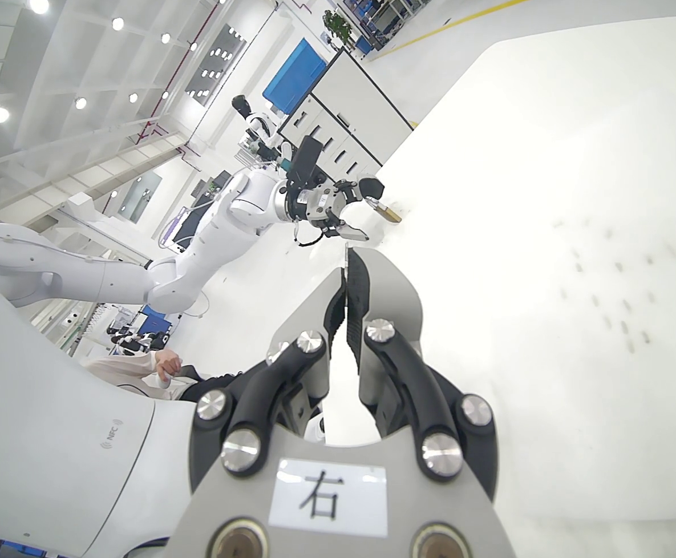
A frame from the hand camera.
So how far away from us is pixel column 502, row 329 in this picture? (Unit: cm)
Approx. 24.1 cm.
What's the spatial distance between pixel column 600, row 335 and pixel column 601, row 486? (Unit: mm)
Approx. 92 mm.
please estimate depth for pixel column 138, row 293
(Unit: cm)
Approx. 55.4 cm.
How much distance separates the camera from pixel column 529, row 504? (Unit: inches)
Approx. 6.5 in.
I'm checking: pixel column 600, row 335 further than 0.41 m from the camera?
Nope.
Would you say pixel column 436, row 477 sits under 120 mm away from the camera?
Yep.
